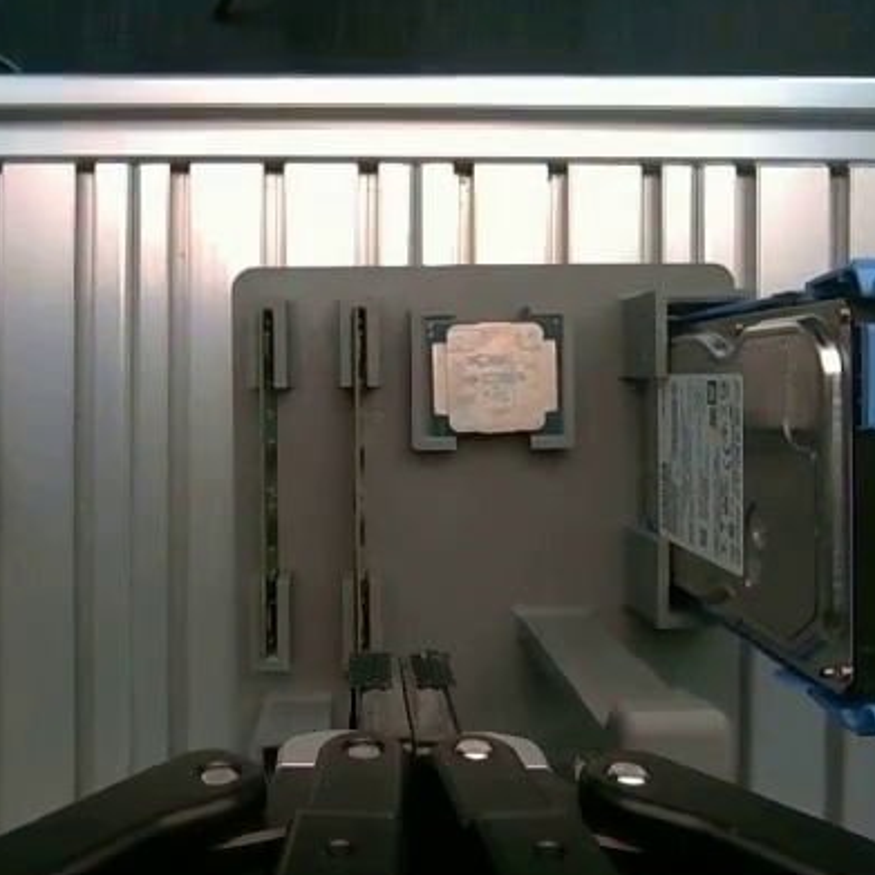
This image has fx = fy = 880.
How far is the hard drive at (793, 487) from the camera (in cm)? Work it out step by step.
True size ≈ 10.2 cm
Edge pixels: (789, 303), (798, 672)
Size in the image = √((798 − 789)² + (672 − 303)²) = 369 px
Distance = focal length × true size ÷ size in the image = 880 × 10.2 ÷ 369 = 24.3 cm
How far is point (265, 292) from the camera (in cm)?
36.7
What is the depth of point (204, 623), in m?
0.369
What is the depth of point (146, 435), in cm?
37.1
